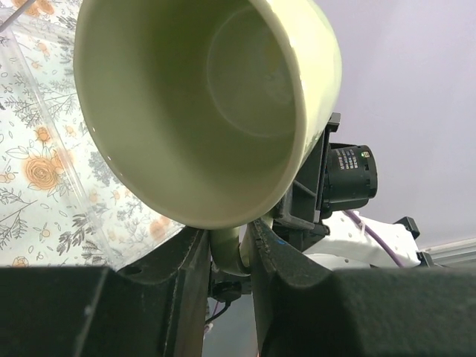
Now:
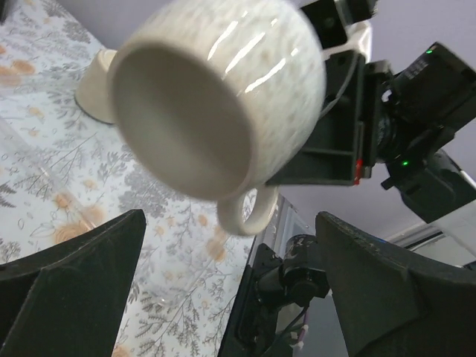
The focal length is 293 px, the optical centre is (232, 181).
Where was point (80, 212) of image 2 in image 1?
[55, 150]
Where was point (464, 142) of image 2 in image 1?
[377, 213]
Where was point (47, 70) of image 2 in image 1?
[64, 17]
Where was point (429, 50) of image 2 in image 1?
moved
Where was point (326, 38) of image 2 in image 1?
hidden
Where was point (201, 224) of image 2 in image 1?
hidden
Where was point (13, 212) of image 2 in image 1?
out of view
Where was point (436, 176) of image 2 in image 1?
moved
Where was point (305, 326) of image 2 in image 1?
[210, 325]
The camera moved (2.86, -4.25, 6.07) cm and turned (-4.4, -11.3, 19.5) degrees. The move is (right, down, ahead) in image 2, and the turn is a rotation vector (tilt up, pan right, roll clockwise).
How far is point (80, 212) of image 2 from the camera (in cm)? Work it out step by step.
Same point in image 1: (55, 150)
Lens distortion: small
Corrected for the turn = (55, 150) rotated by (4.4, 11.3, -19.5) degrees = (121, 178)
Parallax in x = 121 - 80 = 41 px
Pixels from centre = 121 - 232 = -111 px
Depth = (focal length · move right - pixels from centre · move ahead) / parallax = (293 · 2.86 - (-111) · 6.07) / 41 = (837.98 - (-673.77)) / 41 = 1511.75 / 41 = 36.9 cm
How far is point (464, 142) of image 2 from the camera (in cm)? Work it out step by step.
Same point in image 1: (377, 213)
Lens distortion: small
Corrected for the turn = (377, 213) rotated by (4.4, 11.3, -19.5) degrees = (456, 126)
Parallax in y = 126 - 142 = -16 px
Pixels from centre = 126 - 181 = -55 px
Depth = (focal length · move down - pixels from centre · move ahead) / parallax = (293 · (-4.25) - (-55) · 6.07) / (-16) = (-1245.25 - (-333.85)) / (-16) = -911.4 / (-16) = 57.0 cm
